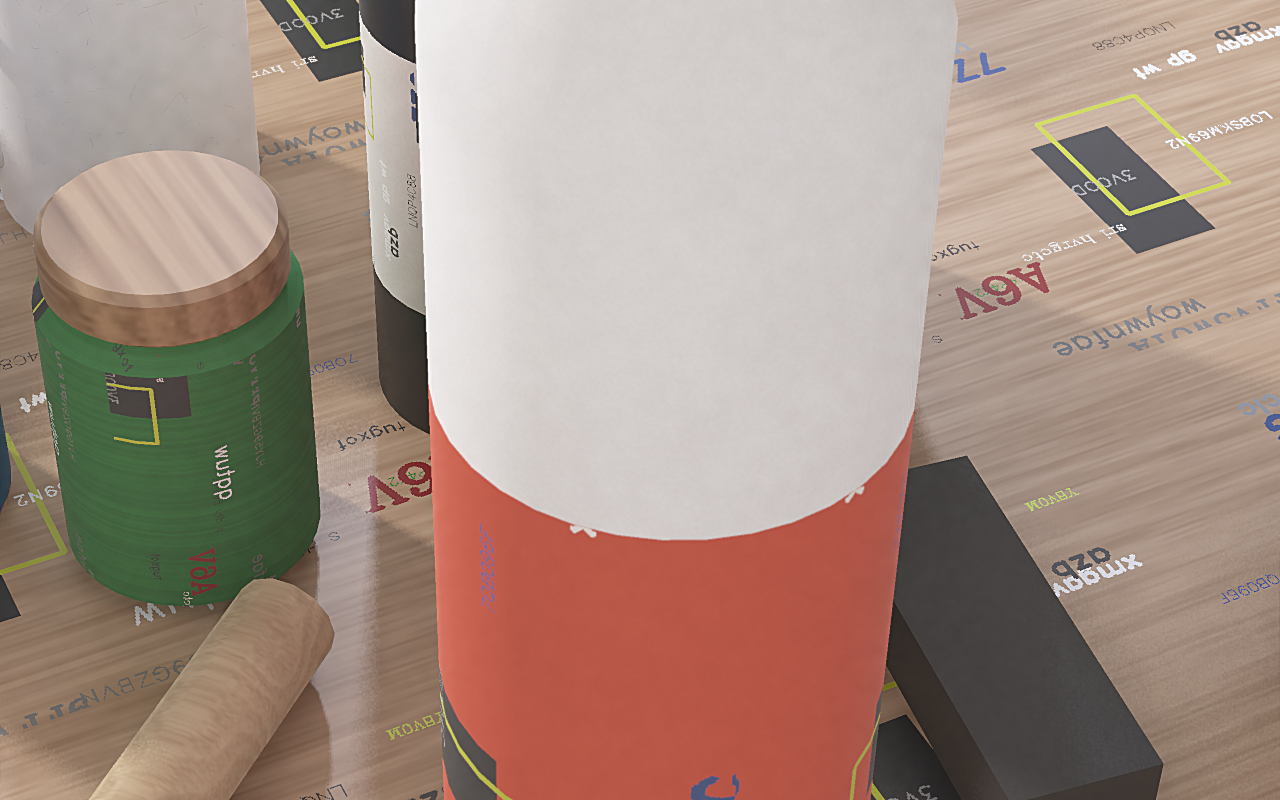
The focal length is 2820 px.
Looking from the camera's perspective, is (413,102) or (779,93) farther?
(413,102)

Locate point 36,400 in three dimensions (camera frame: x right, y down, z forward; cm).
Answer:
(-15.7, 0.0, 73.1)

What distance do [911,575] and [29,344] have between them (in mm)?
249

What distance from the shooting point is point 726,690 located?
1.646ft

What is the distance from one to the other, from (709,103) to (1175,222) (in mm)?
402

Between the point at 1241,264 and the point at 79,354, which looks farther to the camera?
the point at 1241,264

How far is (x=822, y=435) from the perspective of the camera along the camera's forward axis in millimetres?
469

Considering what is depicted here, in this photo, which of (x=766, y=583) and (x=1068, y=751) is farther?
(x=1068, y=751)

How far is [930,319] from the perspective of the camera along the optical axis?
2.504 feet

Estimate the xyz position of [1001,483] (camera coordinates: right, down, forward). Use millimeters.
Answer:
(92, 21, 715)

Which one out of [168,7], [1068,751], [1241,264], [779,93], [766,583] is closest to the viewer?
[779,93]

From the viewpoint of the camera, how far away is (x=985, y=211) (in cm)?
80.0

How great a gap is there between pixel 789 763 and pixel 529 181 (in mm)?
141

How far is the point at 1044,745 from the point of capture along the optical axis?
62.0 cm

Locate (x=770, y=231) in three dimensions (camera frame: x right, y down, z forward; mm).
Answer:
(20, -26, 434)

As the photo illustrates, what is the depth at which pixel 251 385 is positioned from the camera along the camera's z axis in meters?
0.63

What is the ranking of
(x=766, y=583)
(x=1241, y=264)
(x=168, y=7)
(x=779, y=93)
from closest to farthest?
(x=779, y=93) < (x=766, y=583) < (x=168, y=7) < (x=1241, y=264)

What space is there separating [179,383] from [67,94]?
0.492 feet

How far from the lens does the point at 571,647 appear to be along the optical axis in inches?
19.59

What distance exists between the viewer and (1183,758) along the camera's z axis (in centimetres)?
64.7

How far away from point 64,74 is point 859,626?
320 millimetres

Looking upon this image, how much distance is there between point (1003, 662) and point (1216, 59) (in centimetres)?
29.0

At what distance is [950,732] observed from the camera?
634 millimetres
